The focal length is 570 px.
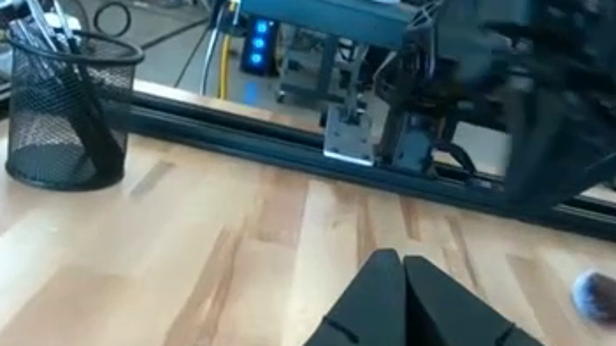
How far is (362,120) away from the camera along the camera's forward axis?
0.644 m

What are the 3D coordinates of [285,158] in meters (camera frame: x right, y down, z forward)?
(-0.020, -0.013, 0.548)

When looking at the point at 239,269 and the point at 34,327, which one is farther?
the point at 239,269

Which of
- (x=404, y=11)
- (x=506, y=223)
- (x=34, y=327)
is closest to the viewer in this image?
(x=34, y=327)

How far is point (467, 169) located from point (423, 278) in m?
0.487

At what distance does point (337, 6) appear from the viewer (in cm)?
81.1

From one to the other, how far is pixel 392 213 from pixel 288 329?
0.207 m

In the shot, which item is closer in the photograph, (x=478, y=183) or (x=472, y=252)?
(x=472, y=252)

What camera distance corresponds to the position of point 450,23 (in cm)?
48.5

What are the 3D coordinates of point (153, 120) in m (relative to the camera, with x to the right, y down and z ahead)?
(-0.143, -0.049, 0.547)

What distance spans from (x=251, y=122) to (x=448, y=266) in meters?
0.262

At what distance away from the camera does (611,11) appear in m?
0.307

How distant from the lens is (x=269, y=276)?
368 mm

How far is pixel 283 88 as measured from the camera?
11.653 feet

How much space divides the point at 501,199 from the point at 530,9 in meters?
0.263

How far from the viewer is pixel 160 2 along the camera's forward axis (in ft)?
14.986

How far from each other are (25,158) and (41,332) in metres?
0.175

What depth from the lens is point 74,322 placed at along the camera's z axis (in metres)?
0.293

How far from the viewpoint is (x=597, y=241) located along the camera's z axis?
1.784 feet

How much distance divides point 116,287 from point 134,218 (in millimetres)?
82

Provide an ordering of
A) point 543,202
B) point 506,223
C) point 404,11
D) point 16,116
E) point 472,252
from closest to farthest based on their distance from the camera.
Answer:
point 543,202 → point 16,116 → point 472,252 → point 506,223 → point 404,11

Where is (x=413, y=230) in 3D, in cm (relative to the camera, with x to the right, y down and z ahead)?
(9.0, 4.9, 47.6)

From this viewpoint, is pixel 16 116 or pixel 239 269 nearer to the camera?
pixel 239 269
